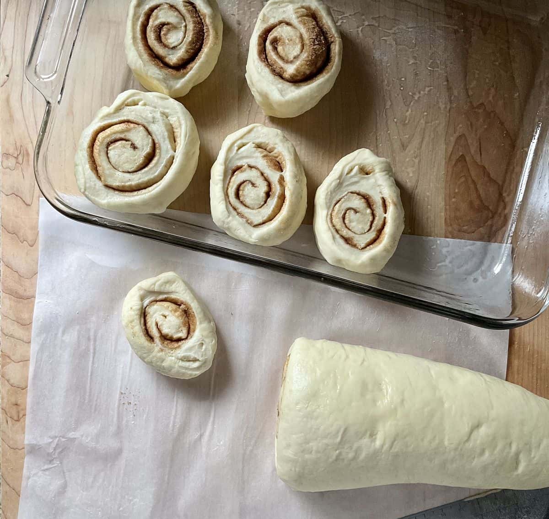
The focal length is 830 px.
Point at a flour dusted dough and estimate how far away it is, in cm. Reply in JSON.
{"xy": [137, 153], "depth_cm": 52.1}
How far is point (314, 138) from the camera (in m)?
0.55
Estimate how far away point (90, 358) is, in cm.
54.7
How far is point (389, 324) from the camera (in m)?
0.56
